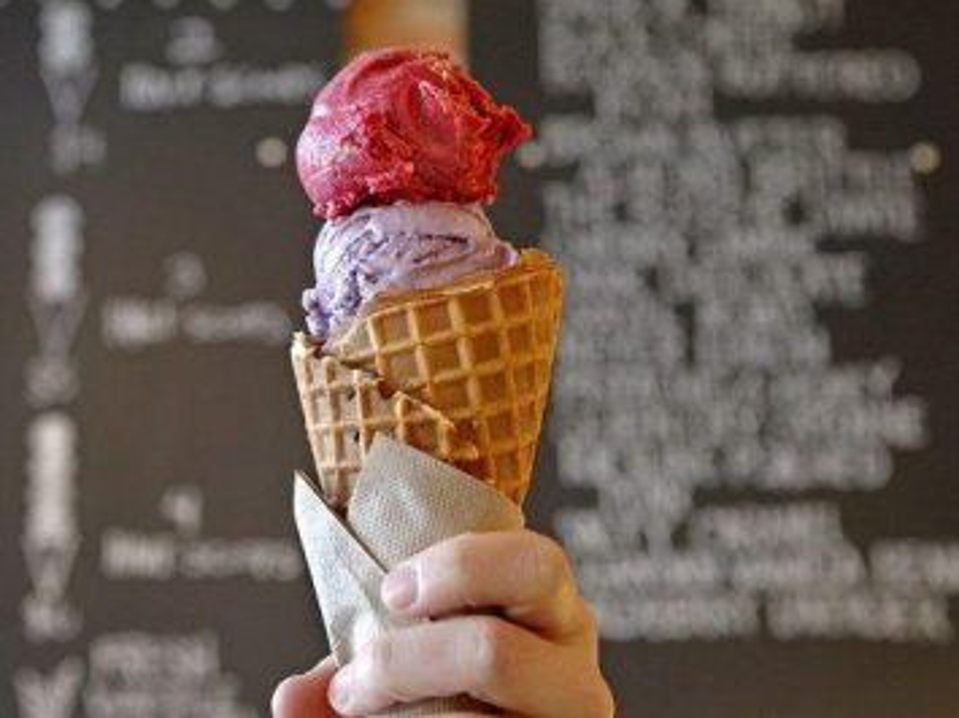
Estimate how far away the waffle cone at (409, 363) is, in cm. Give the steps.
Endpoints: (291, 364), (554, 364)
Actual span ~ 5.9 cm
Apparent span = 554 - 291 = 263 px
Focal length ~ 2590 px
Distance = focal length * actual span / apparent span = 2590 * 5.9 / 263 = 58.1 cm
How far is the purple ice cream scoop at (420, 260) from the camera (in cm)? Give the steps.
Endpoints: (300, 303), (488, 219)
Actual span ~ 4.7 cm
Apparent span = sqrt((488 - 300)**2 + (303 - 219)**2) = 206 px
Distance = focal length * actual span / apparent span = 2590 * 4.7 / 206 = 59.1 cm
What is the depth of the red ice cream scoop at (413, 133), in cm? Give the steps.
Endpoints: (300, 133), (530, 133)
Actual span ~ 5.4 cm
Apparent span = 530 - 300 = 230 px
Distance = focal length * actual span / apparent span = 2590 * 5.4 / 230 = 60.8 cm
